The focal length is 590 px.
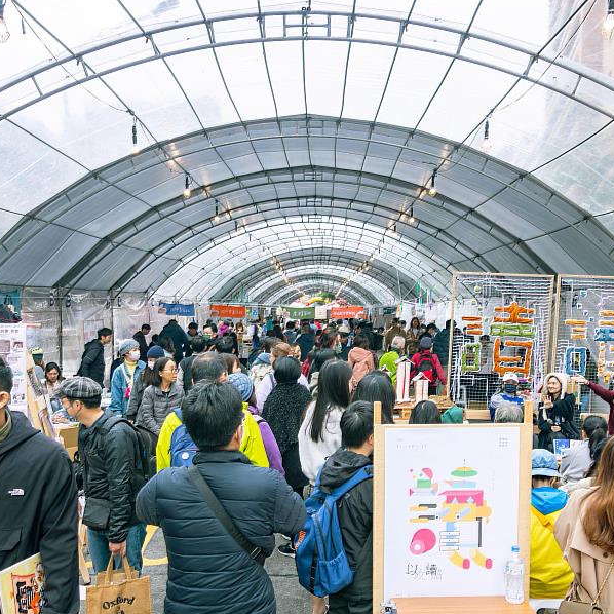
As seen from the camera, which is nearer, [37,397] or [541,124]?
[37,397]

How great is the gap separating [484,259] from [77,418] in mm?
17878

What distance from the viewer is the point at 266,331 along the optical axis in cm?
2334

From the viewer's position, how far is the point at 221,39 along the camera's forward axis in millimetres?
8765

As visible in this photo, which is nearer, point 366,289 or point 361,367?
point 361,367

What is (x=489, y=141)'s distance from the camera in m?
10.6

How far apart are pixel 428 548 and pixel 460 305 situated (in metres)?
9.53

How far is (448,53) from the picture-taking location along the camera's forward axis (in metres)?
8.71

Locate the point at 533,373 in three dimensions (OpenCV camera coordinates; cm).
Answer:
(342, 100, 895)

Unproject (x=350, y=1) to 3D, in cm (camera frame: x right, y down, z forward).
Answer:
(61, -425, 816)

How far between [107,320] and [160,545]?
15.0 metres

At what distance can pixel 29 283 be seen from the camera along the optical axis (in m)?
14.3

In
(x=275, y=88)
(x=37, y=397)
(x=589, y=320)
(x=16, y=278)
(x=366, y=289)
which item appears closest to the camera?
(x=37, y=397)

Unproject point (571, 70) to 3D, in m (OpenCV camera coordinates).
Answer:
(3.60, -3.22, 8.04)

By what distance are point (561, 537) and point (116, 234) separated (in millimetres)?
15417

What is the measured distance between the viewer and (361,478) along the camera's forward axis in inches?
110

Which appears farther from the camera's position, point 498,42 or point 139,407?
point 498,42

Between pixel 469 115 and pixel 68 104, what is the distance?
6.94m

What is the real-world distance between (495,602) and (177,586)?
140 centimetres

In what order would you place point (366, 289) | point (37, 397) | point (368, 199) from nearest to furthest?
point (37, 397)
point (368, 199)
point (366, 289)

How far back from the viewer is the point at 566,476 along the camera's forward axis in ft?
15.2

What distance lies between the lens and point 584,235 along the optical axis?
41.3 ft

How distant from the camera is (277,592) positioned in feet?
14.9
